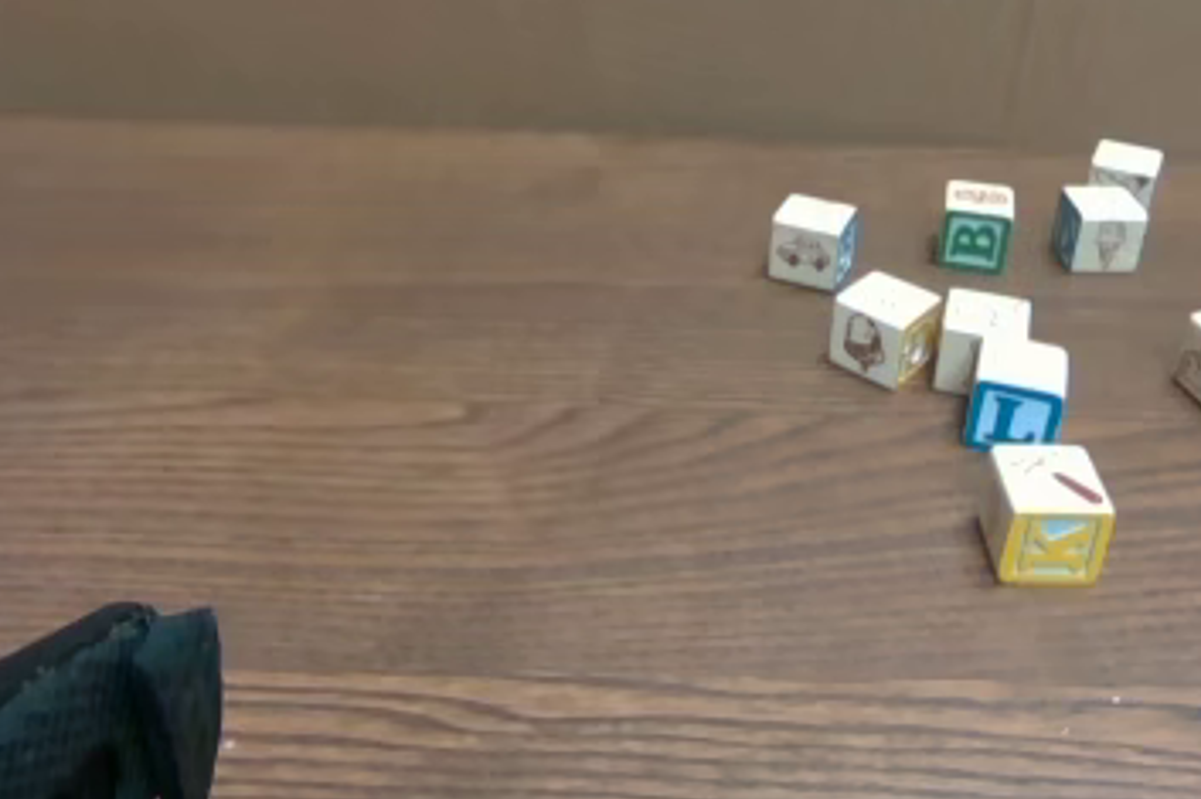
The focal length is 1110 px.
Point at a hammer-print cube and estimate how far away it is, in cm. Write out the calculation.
Location: (886, 324)
Edge pixels: (835, 310), (933, 349)
Apparent size = sqrt((933 - 835)^2 + (349 - 310)^2) = 105 px
Actual size ≈ 4.0 cm
Depth = focal length * actual size / apparent size = 1110 * 4.0 / 105 = 42.3 cm
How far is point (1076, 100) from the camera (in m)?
0.62
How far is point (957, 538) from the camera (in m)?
0.35
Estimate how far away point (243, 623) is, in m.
0.31
